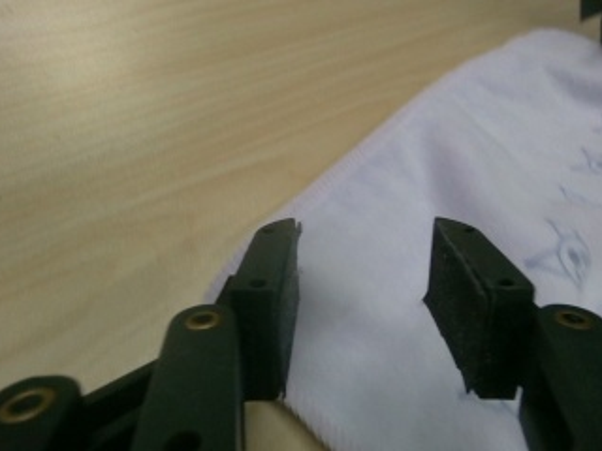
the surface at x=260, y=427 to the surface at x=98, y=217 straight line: 0.085 m.
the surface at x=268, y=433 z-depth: 0.117 m.
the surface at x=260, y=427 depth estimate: 0.117 m.
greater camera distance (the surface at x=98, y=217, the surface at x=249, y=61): The surface at x=249, y=61.
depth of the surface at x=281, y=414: 0.120 m.
